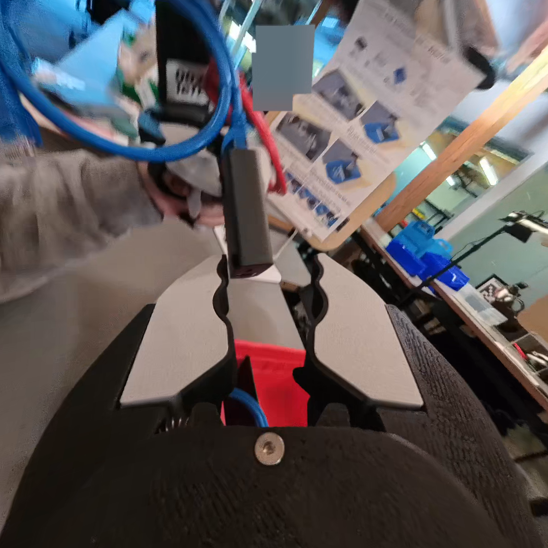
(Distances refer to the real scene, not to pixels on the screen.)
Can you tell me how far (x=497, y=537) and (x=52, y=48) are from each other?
403.1cm

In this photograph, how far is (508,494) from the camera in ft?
0.16

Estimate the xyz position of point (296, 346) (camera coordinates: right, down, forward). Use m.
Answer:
(0.046, 0.155, 0.549)

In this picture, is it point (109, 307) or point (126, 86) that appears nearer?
point (109, 307)

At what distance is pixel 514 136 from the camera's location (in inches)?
126.89

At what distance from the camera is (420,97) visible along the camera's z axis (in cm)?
52.3

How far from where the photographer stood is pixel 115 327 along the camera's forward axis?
337 millimetres

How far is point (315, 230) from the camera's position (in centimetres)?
58.9

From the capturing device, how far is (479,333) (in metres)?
1.31

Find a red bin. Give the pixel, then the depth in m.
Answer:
(270, 379), 0.401 m

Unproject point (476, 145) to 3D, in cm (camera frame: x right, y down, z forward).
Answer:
(190.5, -121.7, 242.3)

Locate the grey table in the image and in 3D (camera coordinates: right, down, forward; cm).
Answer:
(67, 346), at (-23.9, 8.3, 29.0)

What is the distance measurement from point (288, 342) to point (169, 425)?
49.7 cm

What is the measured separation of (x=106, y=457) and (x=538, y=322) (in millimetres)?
1717

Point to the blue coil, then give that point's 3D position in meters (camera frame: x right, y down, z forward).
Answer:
(178, 152), at (-0.050, -0.063, 0.132)

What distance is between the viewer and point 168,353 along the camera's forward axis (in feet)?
0.24

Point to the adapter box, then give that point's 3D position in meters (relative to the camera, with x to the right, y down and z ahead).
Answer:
[246,211], at (-0.014, -0.030, 0.122)

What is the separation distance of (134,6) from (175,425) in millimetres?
3491

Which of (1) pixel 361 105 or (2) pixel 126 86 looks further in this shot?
(2) pixel 126 86

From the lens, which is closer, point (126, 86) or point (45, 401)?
point (45, 401)

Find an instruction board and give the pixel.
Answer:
(378, 116)

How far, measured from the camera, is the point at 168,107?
21.5cm
